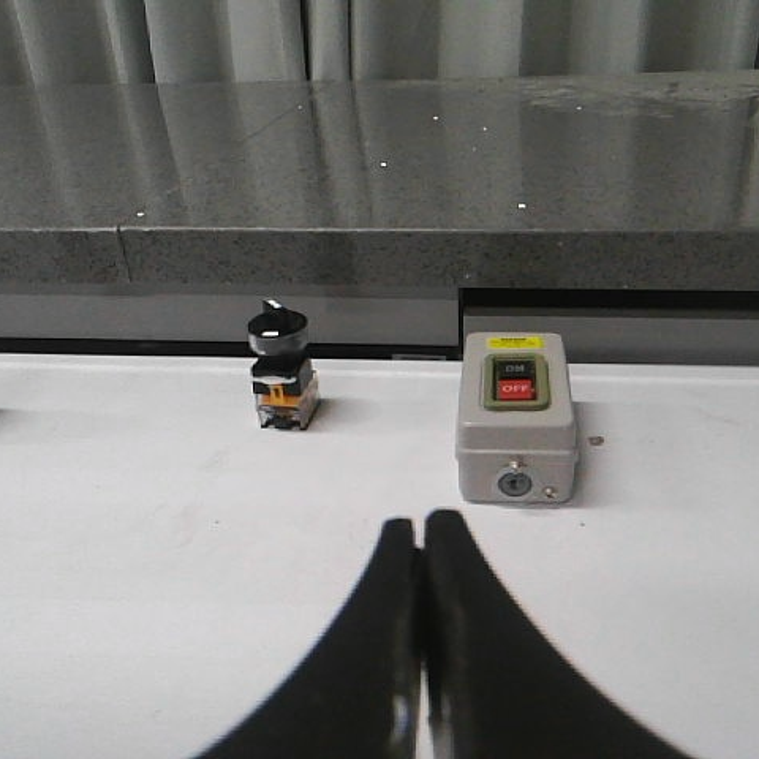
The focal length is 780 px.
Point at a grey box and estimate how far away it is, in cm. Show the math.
Location: (516, 415)
Edges: (457, 419), (576, 419)
Apparent size = 576 − 457 = 119 px
True size ≈ 5.7 cm
Distance from the camera = focal length × true size ÷ apparent size = 780 × 5.7 ÷ 119 = 37.4 cm
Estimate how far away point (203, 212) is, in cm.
53.5
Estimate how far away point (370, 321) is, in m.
0.54
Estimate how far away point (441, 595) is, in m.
0.09
